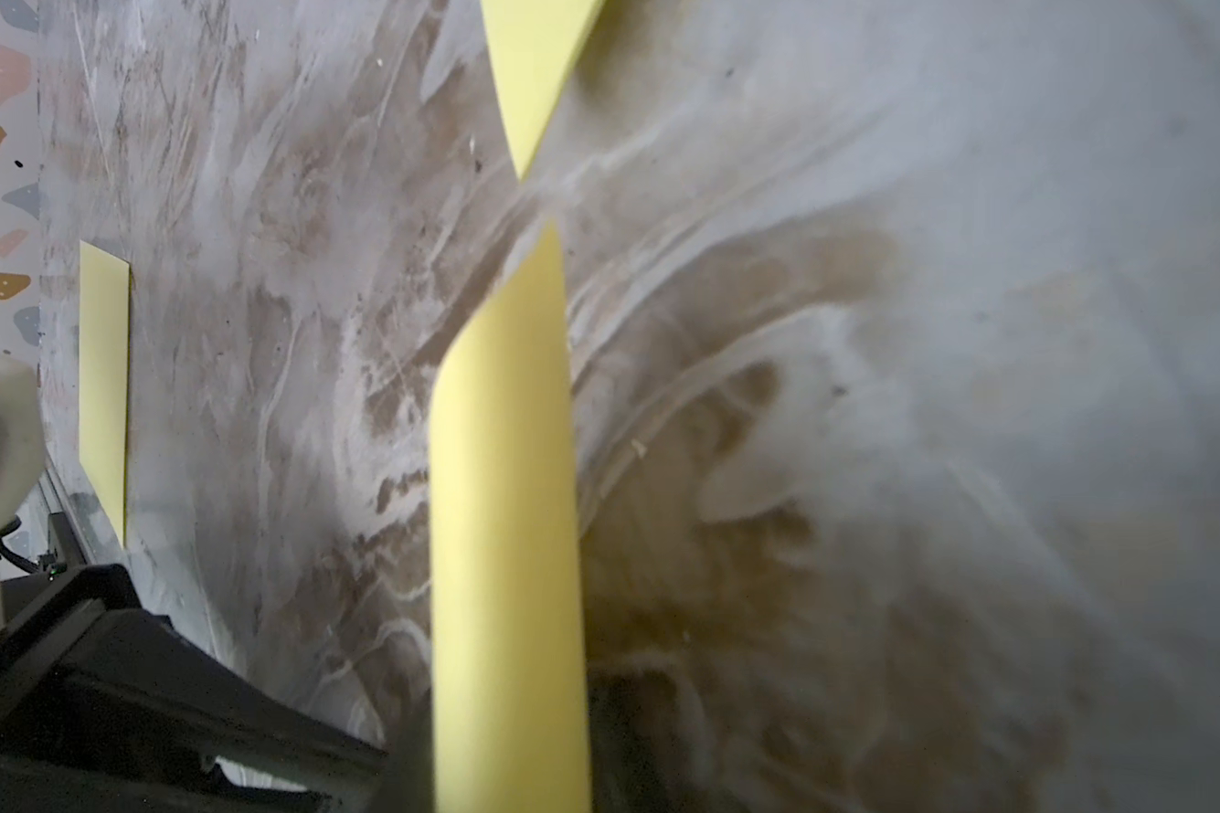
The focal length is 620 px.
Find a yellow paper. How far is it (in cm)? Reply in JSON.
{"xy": [103, 300], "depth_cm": 35.9}
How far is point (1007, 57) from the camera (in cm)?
5.9
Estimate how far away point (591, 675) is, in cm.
9.7
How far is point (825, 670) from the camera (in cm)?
7.2
